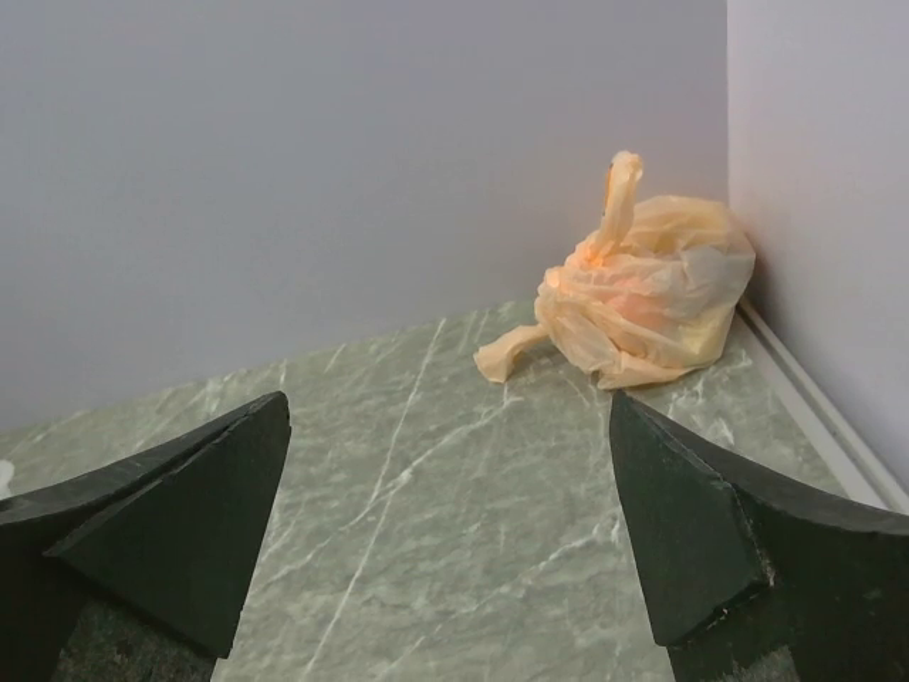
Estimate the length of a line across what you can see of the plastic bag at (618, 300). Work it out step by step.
Real span ≈ 18.2 cm
Edge pixels: (564, 262), (708, 364)
Span in the image = √((708 - 564)² + (364 - 262)²) = 176 px
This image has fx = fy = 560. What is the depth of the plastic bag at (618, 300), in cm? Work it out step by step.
Distance = focal length · real span / span in the image = 560 · 18.2 / 176 = 57.9 cm
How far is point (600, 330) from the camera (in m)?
0.566
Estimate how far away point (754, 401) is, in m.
0.521
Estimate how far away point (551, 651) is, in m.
0.396
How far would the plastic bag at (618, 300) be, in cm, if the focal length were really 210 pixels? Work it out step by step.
Distance = focal length · real span / span in the image = 210 · 18.2 / 176 = 21.7 cm
